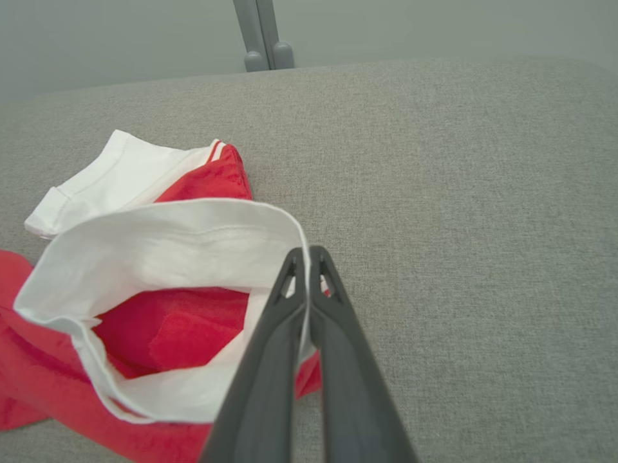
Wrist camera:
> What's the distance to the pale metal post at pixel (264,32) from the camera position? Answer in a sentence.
The z-distance from the camera to the pale metal post at pixel (264,32) is 57.3 cm.
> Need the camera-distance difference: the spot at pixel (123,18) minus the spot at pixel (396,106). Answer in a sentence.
The range offset of the spot at pixel (123,18) beyond the spot at pixel (396,106) is 26.1 cm.
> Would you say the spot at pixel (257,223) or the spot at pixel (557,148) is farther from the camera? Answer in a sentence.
Between the spot at pixel (557,148) and the spot at pixel (257,223), the one that lies farther from the camera is the spot at pixel (557,148).
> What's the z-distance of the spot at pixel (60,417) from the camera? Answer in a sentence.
The spot at pixel (60,417) lies at roughly 14.5 cm from the camera.
